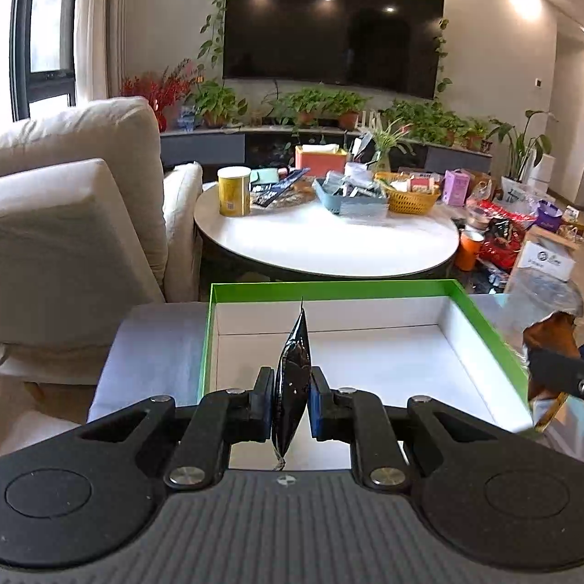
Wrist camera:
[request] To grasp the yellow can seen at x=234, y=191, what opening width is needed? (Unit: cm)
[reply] It measures about 8.3 centimeters.
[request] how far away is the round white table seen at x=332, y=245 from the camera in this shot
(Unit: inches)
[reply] Roughly 29.8 inches from the viewpoint.
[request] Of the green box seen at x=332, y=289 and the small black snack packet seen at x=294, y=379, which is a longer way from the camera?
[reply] The green box, it's more distant.
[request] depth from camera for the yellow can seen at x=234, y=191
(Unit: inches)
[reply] 32.7 inches.
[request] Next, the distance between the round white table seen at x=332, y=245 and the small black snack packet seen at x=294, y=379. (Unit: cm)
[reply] Just about 65.7 centimeters.
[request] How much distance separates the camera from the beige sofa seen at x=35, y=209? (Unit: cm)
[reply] It's about 31.1 centimeters away.
